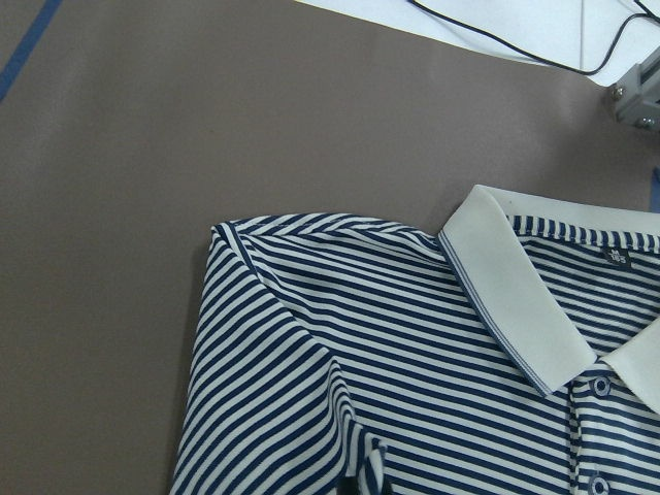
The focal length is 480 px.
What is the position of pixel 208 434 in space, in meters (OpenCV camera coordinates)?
(-0.053, 0.081, 0.210)

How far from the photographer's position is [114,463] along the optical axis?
0.701ft

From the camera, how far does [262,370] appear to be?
214 mm

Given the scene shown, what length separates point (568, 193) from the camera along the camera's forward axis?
30.1 cm

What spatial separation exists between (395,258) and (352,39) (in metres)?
0.154

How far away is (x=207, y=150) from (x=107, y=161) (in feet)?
0.178

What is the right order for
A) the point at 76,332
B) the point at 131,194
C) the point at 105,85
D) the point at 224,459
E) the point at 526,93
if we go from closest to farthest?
the point at 224,459, the point at 76,332, the point at 131,194, the point at 105,85, the point at 526,93

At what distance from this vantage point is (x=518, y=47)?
483 mm

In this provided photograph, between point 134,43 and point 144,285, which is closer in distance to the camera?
point 144,285

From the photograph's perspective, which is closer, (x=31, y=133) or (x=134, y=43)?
(x=31, y=133)

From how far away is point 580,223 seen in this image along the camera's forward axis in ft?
0.919

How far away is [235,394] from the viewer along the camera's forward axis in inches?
8.39

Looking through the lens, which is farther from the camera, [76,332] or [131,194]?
[131,194]

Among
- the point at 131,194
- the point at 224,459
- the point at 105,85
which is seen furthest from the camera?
the point at 105,85

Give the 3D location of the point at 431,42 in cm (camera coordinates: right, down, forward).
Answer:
(6.9, -14.1, 32.6)

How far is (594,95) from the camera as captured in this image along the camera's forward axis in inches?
12.87

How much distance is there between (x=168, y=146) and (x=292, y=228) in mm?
86

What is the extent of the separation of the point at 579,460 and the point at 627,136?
21.3 cm

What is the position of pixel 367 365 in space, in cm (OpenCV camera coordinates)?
(1.9, 5.8, 24.3)

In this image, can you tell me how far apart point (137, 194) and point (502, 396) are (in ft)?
0.724

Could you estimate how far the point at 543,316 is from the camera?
257 mm

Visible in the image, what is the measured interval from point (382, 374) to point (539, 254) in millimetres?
120

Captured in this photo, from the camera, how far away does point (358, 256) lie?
264 mm
